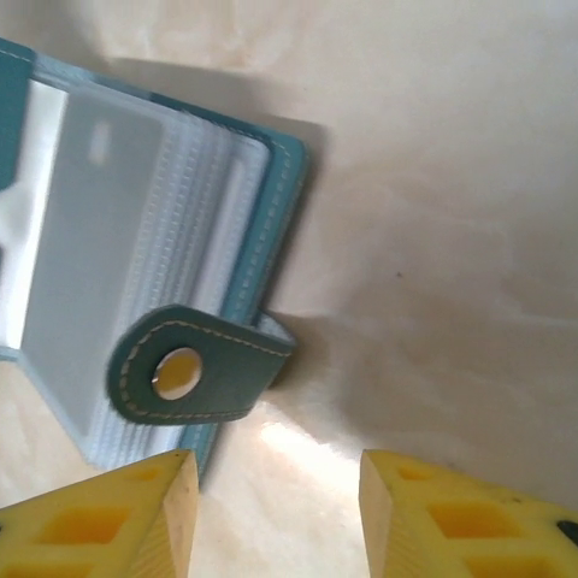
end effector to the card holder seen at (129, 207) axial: 5 cm
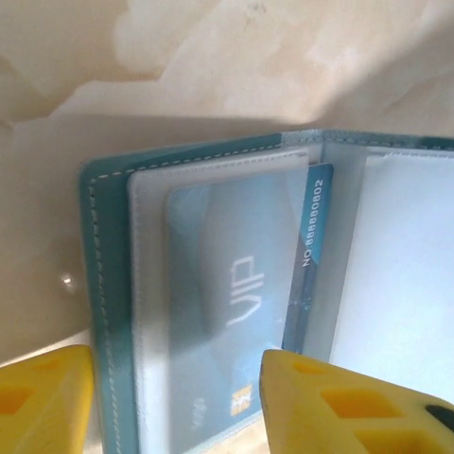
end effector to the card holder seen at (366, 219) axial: 3 cm
